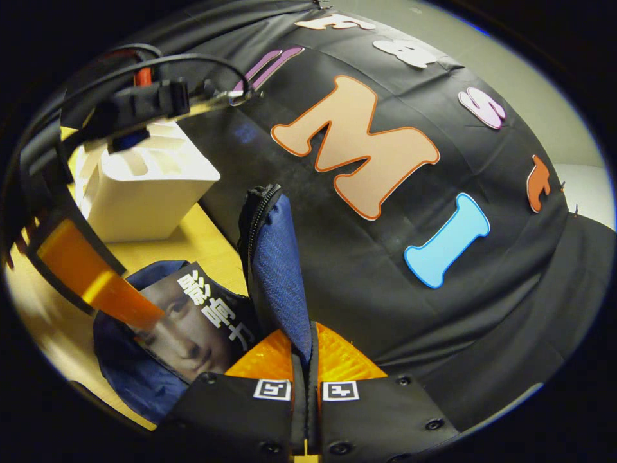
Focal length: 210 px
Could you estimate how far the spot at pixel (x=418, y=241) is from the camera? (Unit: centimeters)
48.2 cm.
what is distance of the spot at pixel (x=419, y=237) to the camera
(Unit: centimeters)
48.0 cm.
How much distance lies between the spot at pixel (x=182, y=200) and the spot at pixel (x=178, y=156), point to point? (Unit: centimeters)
10.3 cm.
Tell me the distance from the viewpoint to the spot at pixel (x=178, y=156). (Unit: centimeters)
31.4 cm.
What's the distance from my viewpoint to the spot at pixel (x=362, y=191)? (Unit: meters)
0.481 m.
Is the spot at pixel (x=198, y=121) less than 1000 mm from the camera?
Yes.
